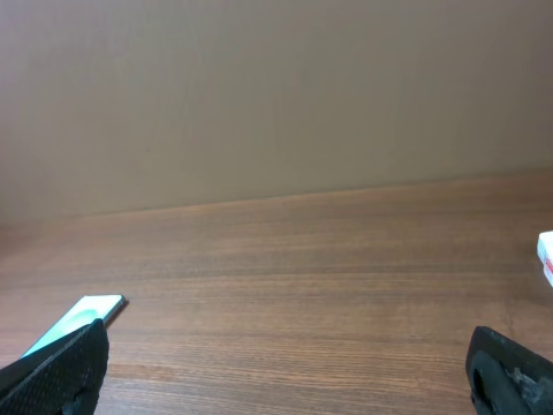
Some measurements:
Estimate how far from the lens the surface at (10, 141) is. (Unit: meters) about 0.773m
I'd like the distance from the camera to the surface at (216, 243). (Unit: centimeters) about 56.5cm
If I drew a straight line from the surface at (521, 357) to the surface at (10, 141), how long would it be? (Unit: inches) about 36.7in
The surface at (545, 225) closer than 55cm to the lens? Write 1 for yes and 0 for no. 1
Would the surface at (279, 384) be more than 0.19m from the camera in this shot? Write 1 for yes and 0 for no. 1
